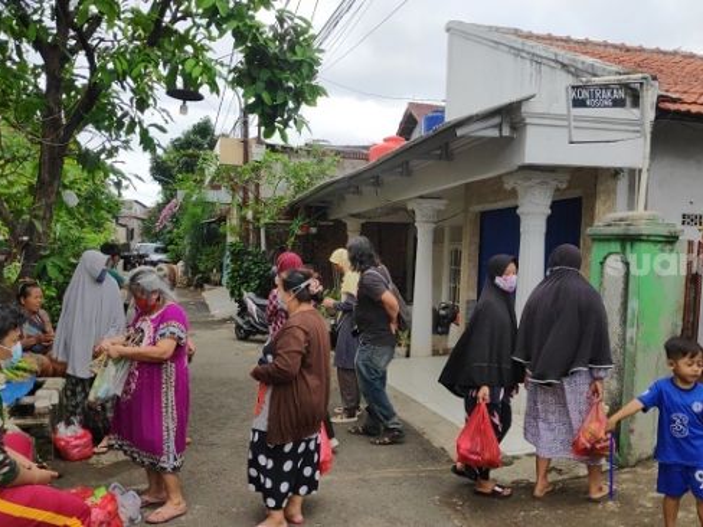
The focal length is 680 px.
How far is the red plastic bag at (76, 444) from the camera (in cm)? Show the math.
Edges: (53, 442), (93, 442)
Real span: about 28.9 cm
Apparent span = 93 - 53 = 40 px
Depth = focal length * real span / apparent span = 680 * 28.9 / 40 = 491.3 cm
